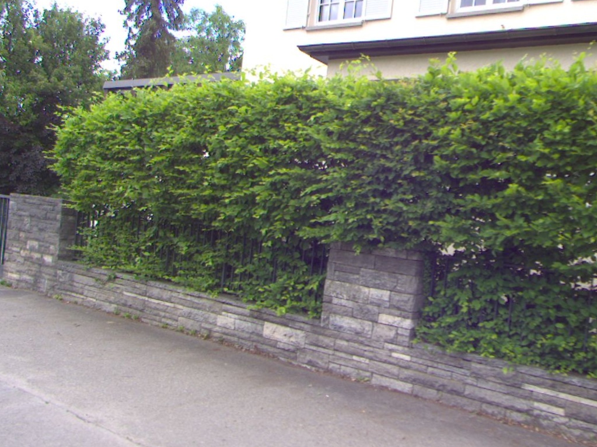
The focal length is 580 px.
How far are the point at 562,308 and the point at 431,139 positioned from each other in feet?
6.01

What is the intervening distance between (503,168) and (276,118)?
7.68 feet

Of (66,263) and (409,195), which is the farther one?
(66,263)

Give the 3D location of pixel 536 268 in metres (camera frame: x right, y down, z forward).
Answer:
(2.00, 0.36, 4.62)

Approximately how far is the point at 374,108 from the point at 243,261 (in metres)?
2.50

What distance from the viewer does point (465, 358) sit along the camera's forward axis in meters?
4.83

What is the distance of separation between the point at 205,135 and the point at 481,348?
3735 mm

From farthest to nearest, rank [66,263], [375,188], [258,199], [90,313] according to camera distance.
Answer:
[66,263], [90,313], [258,199], [375,188]

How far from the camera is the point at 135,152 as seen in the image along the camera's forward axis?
7.47 metres

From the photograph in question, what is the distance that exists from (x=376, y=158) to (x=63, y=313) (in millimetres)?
4788

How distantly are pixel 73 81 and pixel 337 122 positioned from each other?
1850 cm

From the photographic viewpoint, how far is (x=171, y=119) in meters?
7.06

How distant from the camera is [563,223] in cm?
415

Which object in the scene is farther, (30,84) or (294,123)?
(30,84)

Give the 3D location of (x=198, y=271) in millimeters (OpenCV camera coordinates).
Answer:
(-1207, 570, 7277)

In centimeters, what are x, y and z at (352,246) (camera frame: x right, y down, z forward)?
(53, 22, 562)

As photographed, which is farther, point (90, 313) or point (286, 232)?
point (90, 313)

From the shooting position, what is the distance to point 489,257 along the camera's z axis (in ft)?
16.3

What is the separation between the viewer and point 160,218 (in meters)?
7.40

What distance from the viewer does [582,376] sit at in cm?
432

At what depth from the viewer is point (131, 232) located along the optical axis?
323 inches

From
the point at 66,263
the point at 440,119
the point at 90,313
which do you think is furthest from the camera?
the point at 66,263

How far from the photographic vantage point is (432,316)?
17.0ft
